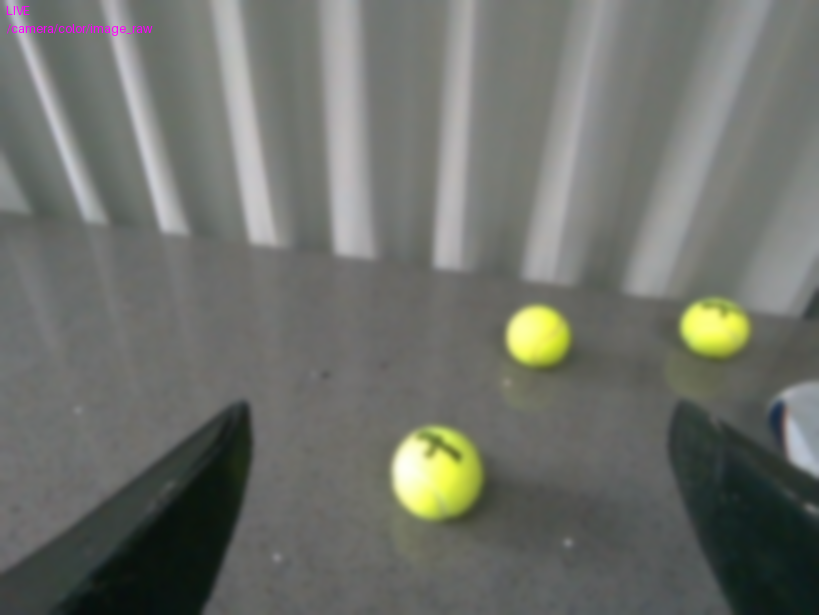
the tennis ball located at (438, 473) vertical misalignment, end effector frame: down: 21 cm
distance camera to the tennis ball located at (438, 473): 36 cm
